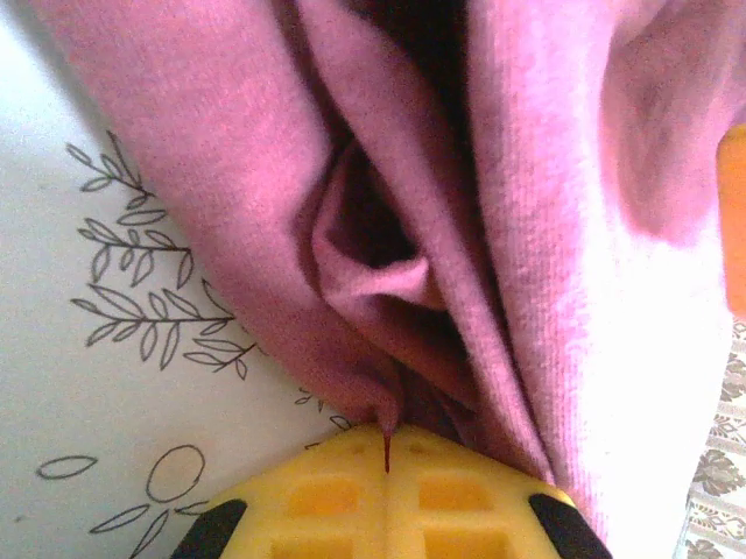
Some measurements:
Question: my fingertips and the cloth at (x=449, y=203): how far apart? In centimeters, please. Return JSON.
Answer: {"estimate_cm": 6}

